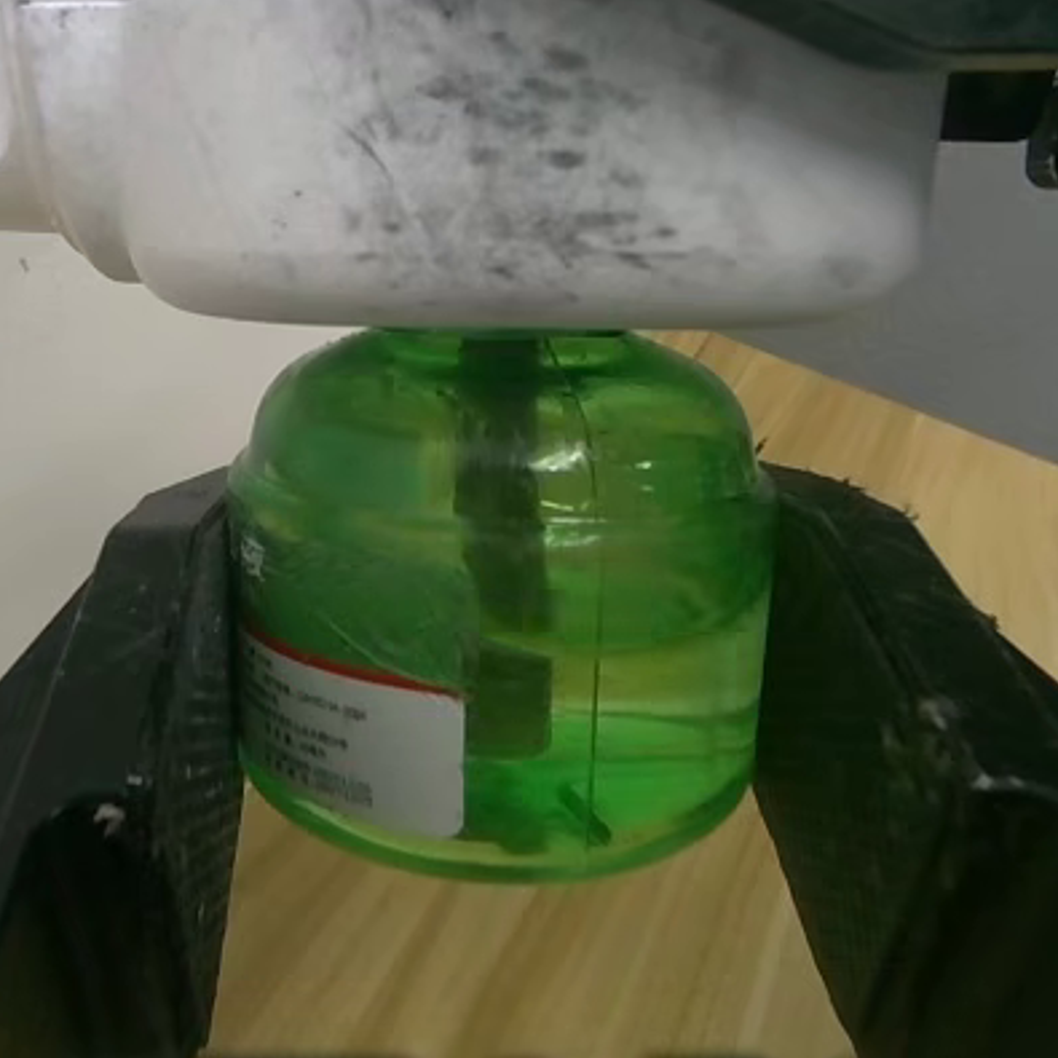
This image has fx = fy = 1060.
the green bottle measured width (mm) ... 37
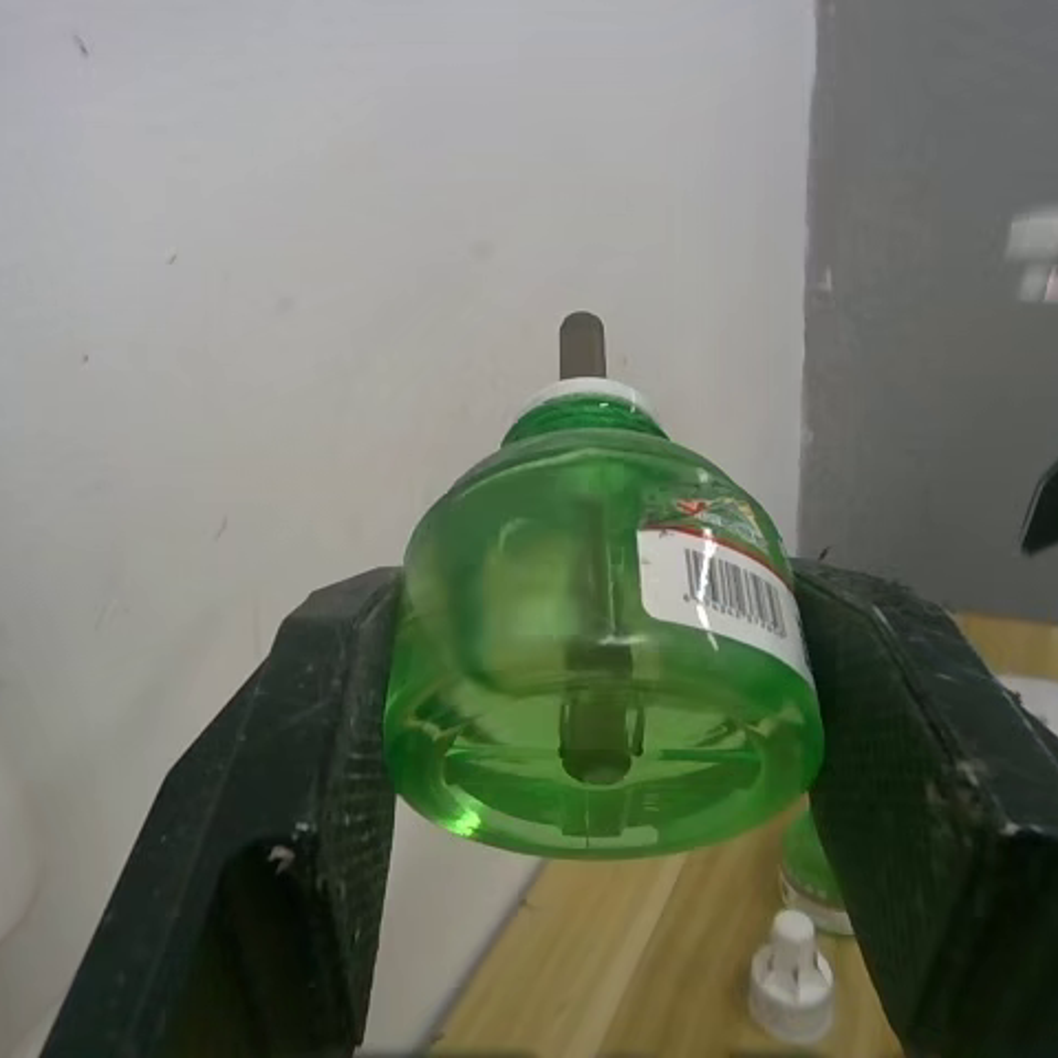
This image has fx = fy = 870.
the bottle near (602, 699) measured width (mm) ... 38
